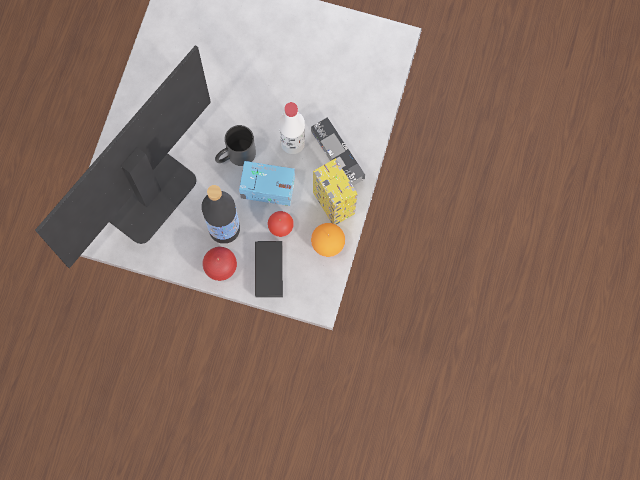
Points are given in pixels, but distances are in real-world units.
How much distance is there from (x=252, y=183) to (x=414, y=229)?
1114 mm

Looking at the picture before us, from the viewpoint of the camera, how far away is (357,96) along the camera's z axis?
2880 millimetres

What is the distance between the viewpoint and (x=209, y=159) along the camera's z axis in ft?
9.30

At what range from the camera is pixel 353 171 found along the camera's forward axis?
2.79m

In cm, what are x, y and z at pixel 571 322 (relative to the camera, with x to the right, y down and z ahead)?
(79.8, 26.2, 367.6)

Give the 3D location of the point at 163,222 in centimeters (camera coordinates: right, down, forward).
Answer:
(-37.6, -4.2, 278.7)

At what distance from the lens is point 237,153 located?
8.993 feet

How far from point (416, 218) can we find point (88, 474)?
4.290 ft

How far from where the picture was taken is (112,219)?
2.79 metres

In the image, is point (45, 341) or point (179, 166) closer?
point (179, 166)

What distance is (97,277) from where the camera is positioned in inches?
145.84

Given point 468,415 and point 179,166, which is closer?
point 179,166

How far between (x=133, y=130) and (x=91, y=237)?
0.33 meters

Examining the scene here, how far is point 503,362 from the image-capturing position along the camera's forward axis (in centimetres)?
364.2

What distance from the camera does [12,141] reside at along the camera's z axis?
12.532 feet

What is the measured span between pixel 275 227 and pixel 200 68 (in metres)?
0.42

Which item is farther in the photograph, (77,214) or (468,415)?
(468,415)
